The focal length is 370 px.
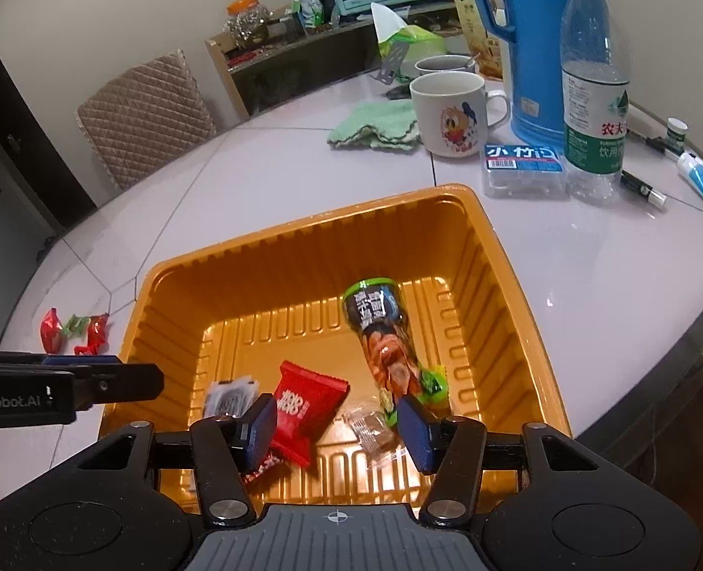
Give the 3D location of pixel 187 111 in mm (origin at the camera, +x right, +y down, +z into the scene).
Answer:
(-544, -600, 1074)

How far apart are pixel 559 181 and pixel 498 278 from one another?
188 millimetres

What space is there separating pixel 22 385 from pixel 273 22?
3.863ft

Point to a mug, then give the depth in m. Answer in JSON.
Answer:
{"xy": [450, 111], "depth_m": 0.344}

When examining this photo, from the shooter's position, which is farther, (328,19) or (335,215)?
(328,19)

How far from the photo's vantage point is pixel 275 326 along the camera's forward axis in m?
0.301

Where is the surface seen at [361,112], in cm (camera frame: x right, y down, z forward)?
(1.6, -24.8, 49.2)

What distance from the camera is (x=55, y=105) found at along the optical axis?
97.8 cm

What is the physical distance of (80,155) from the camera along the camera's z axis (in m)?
1.165

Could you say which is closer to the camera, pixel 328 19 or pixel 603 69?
pixel 603 69

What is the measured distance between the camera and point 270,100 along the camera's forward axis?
1318 mm

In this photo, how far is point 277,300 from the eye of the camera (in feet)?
1.000

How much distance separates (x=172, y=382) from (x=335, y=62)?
1.472 metres

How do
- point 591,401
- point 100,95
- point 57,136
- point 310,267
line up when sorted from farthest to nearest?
point 57,136, point 100,95, point 310,267, point 591,401

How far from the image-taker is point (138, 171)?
1.122 m

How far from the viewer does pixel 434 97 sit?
0.337 metres

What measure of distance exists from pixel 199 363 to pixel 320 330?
0.110 meters

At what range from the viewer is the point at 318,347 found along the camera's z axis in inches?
10.89
